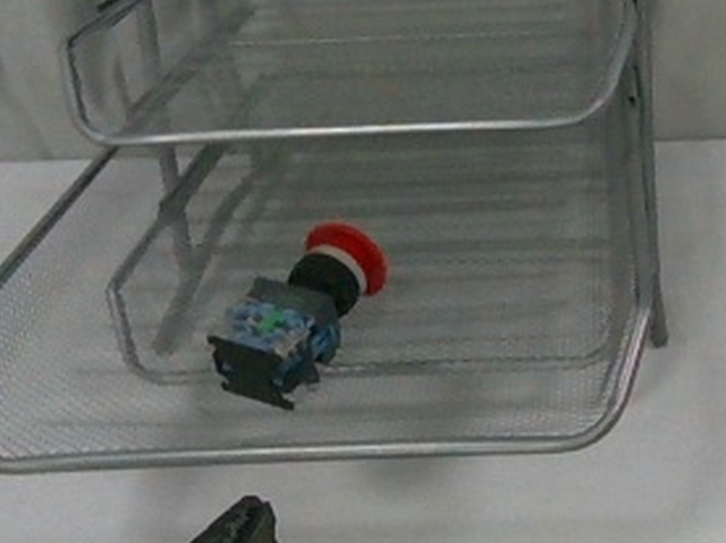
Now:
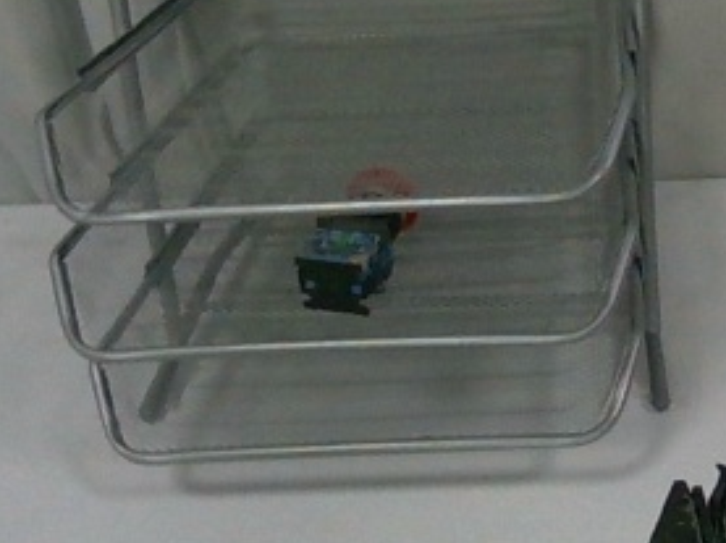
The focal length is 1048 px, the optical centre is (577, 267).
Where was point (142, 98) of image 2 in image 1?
[157, 40]
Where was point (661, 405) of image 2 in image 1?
[660, 341]
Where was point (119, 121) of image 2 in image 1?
[132, 65]
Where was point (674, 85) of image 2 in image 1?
[674, 46]
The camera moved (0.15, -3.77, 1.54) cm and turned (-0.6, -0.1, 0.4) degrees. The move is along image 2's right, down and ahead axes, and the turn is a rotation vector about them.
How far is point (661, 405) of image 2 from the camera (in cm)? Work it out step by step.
Same point in image 1: (660, 341)
Lens distortion: small
Without the rotation = (660, 341) rotated by (0.6, 0.1, -0.4) degrees = (662, 329)
Disparity in y = 329 - 405 = -76 px
Pixels from centre = 329 - 267 = 62 px
Depth = (focal length · move down - pixels from centre · move ahead) / disparity = (1048 · (-3.77) - 62 · 1.54) / (-76) = (-3950.96 - 95.48) / (-76) = -4046.44 / (-76) = 53.2 cm
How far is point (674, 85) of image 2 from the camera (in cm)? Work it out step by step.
Same point in image 1: (674, 46)
Lens distortion: small
Without the rotation = (674, 46) rotated by (0.6, 0.1, -0.4) degrees = (674, 34)
Disparity in y = 34 - 85 = -51 px
Pixels from centre = 34 - 267 = -233 px
Depth = (focal length · move down - pixels from centre · move ahead) / disparity = (1048 · (-3.77) - (-233) · 1.54) / (-51) = (-3950.96 - (-358.82)) / (-51) = -3592.14 / (-51) = 70.4 cm
